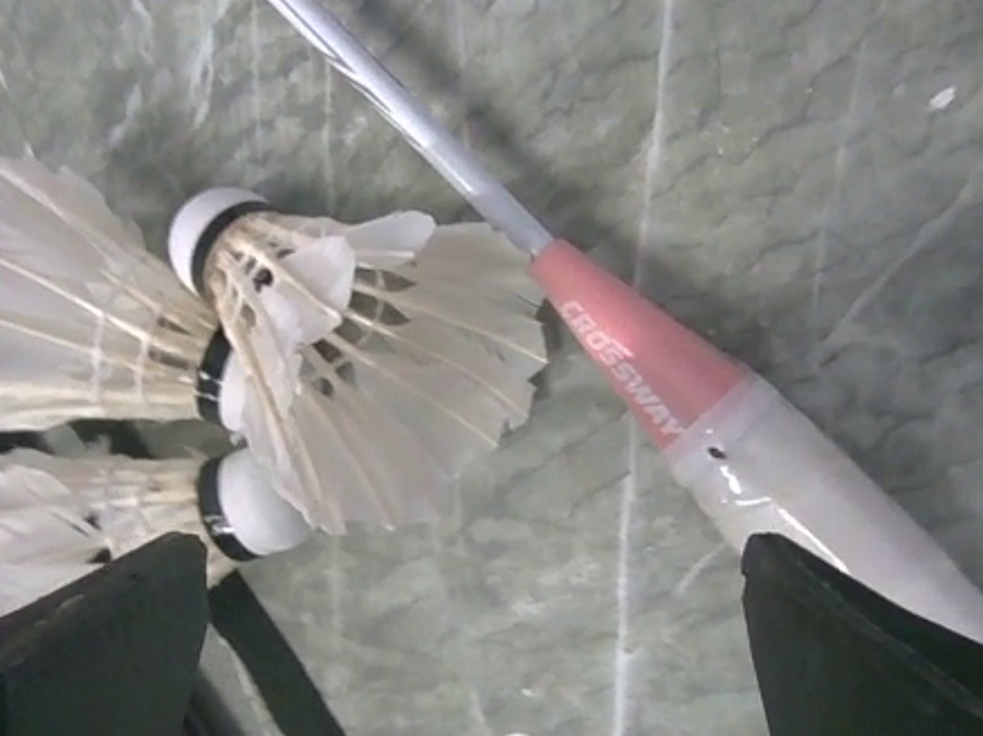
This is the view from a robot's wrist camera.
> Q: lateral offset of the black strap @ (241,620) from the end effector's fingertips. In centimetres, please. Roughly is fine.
left by 7 centimetres
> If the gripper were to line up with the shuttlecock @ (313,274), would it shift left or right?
left
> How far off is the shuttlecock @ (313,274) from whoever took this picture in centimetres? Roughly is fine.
17 centimetres
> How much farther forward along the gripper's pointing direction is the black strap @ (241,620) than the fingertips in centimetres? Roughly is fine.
5 centimetres
